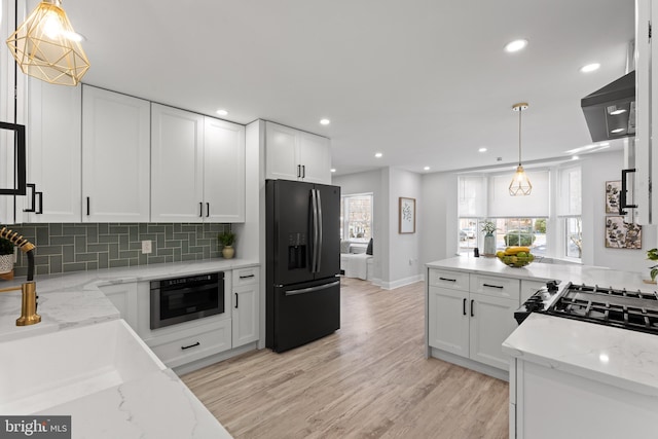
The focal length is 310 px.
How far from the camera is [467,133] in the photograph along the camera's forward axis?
3.77 metres

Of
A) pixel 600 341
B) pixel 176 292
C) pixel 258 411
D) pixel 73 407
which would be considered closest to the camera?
pixel 73 407

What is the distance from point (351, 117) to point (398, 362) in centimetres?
251

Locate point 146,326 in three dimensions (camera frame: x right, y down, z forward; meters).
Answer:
(-1.50, 0.88, 2.52)

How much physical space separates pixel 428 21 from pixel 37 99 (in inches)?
107

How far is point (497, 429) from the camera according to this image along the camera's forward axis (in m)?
2.02

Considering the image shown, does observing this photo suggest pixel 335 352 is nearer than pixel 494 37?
No

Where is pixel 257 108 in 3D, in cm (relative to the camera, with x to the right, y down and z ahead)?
(-69, -107, 296)

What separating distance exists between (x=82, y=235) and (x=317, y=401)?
96.2 inches

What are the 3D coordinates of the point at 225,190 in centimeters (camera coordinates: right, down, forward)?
(-110, -31, 327)

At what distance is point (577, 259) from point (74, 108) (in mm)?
6907

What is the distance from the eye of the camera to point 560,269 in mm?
2607

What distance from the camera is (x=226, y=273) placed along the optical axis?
118 inches

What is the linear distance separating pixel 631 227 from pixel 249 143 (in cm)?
538

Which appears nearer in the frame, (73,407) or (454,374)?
(73,407)

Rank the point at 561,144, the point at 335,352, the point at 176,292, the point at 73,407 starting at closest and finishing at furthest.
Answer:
the point at 73,407 < the point at 176,292 < the point at 335,352 < the point at 561,144

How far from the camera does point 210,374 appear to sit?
274cm

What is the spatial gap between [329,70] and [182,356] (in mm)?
2689

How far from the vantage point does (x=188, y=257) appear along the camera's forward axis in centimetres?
334

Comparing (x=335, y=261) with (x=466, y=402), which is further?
(x=335, y=261)

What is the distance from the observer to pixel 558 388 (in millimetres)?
1075

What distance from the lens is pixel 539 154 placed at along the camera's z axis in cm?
486

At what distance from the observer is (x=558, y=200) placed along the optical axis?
5426 millimetres
